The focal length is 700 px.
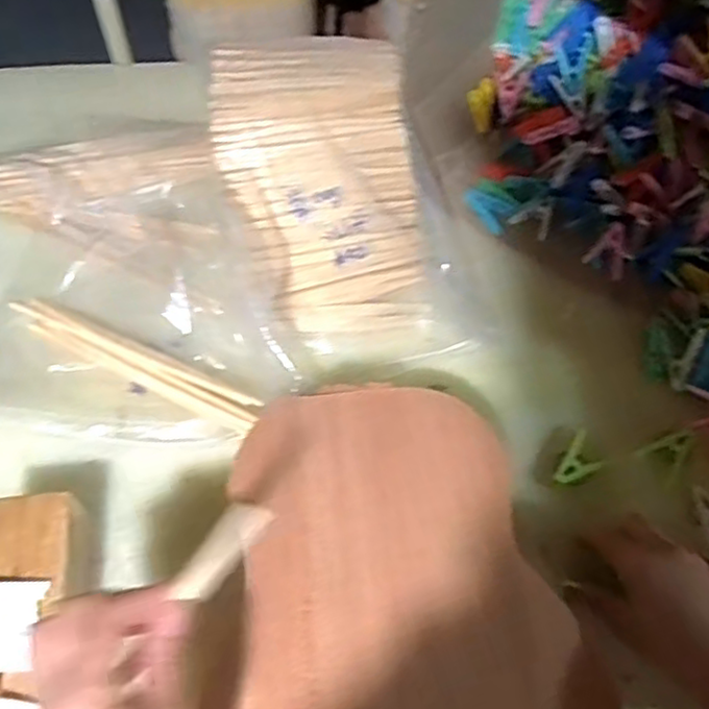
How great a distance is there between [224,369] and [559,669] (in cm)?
33.7

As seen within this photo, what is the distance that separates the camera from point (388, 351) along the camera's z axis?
2.011ft

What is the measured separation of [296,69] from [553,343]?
34.7 centimetres

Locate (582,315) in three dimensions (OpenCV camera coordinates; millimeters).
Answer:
(216, -37, 669)

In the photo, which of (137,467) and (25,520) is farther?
(137,467)

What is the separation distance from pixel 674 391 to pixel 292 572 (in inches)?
14.48

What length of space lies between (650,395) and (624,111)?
0.957ft

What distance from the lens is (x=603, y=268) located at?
0.684 meters

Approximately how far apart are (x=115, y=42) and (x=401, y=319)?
2.096ft

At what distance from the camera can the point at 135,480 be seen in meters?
0.555

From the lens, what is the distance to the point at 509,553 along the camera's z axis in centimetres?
46.9

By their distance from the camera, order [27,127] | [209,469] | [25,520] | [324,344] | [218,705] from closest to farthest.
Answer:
[218,705] < [25,520] < [209,469] < [324,344] < [27,127]

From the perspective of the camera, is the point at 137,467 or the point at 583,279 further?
the point at 583,279

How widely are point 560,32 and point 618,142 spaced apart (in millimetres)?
127

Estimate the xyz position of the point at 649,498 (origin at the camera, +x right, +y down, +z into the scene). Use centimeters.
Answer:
(23.4, 11.5, 56.0)

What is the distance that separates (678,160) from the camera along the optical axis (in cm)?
67.8

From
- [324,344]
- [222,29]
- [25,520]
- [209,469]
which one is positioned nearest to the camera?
[25,520]

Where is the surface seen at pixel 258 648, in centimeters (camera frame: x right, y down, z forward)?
(-6.1, 18.5, 44.5)

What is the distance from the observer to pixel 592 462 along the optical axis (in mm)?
566

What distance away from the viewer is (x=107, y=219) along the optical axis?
0.677 meters

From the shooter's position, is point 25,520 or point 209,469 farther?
point 209,469

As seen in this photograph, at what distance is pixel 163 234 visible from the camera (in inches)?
26.77

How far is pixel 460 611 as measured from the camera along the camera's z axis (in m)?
0.448
